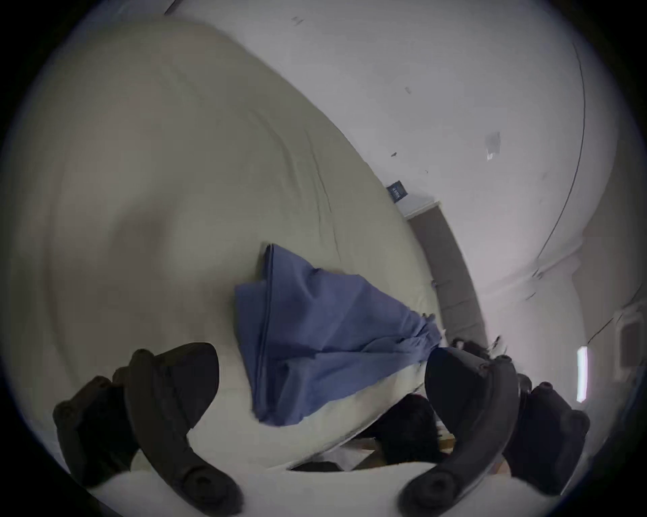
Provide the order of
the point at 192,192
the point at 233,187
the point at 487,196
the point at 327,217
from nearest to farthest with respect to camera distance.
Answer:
the point at 192,192 < the point at 233,187 < the point at 327,217 < the point at 487,196

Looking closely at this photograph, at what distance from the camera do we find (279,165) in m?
0.246

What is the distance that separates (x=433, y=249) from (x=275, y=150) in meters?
1.302

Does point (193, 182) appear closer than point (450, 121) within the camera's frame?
Yes

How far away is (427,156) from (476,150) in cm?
44.4

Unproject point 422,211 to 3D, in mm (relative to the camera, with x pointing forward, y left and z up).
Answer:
(1412, -809, 392)

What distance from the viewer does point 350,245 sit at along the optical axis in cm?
33.2

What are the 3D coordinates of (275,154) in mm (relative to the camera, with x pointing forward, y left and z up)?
(248, 72, 155)

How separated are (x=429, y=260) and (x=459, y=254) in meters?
0.223

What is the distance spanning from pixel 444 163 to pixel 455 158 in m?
0.093

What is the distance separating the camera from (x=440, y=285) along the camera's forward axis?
1.101 metres

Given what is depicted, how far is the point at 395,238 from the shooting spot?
2.364 ft

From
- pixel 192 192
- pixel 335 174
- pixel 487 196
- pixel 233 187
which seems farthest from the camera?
pixel 487 196

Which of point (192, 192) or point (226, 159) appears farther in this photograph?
point (226, 159)

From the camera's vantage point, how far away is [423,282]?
913mm

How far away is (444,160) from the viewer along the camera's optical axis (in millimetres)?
1064

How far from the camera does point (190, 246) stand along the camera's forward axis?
4.51 inches

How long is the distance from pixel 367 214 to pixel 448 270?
0.958 m

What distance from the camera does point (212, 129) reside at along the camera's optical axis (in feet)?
0.533

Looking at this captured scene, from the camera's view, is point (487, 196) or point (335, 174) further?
point (487, 196)

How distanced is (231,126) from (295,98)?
1.664ft

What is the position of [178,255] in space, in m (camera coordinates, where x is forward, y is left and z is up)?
(0.104, 0.098, 0.002)

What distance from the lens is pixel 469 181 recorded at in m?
1.207
